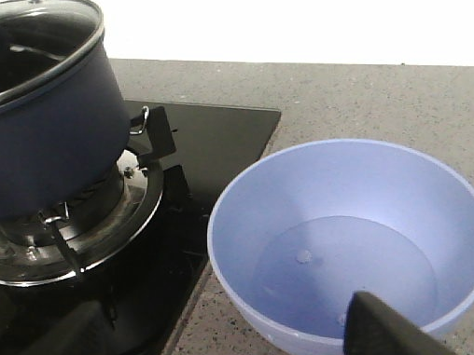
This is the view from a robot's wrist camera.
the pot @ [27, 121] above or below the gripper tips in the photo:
above
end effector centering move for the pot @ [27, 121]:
left 115 millimetres / up 22 millimetres
